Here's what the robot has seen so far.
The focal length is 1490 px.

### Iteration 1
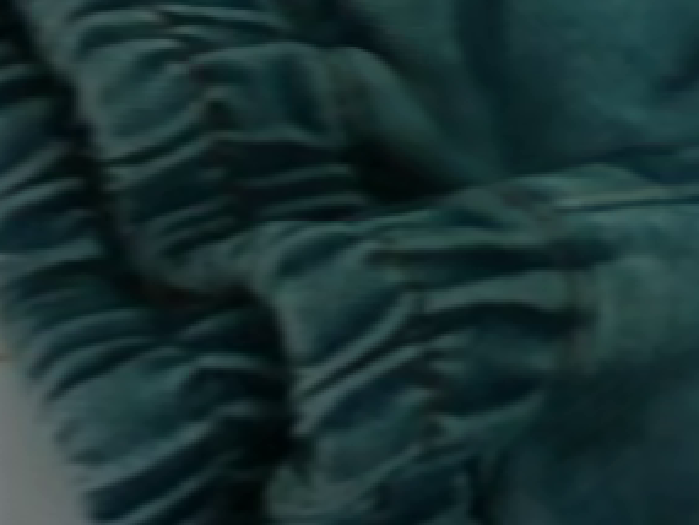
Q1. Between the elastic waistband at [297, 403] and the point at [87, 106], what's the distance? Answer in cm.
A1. Around 5.4 centimeters, point to point.

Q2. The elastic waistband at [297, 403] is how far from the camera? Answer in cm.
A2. I'd say 19.9 centimeters.

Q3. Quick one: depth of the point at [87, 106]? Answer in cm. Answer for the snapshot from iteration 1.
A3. Its depth is about 21.4 centimeters.


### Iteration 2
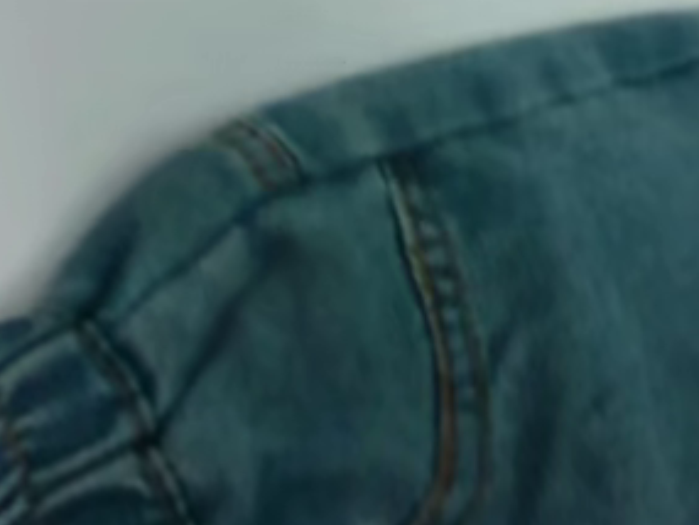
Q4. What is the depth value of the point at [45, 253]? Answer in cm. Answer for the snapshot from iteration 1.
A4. Looks like 21.2 centimeters.

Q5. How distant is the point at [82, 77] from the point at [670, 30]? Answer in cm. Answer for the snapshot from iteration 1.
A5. 11.3 centimeters or so.

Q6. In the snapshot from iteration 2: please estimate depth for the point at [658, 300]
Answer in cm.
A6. It's roughly 32.8 centimeters from the lens.

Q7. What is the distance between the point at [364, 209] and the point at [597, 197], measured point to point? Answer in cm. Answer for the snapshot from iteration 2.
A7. Around 6.0 centimeters, point to point.

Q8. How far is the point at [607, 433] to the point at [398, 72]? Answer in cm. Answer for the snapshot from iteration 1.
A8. Approximately 6.6 centimeters.

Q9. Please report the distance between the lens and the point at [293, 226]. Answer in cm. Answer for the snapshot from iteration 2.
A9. About 29.2 centimeters from the camera.

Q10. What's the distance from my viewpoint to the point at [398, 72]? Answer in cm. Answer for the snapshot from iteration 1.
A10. I'd say 24.1 centimeters.

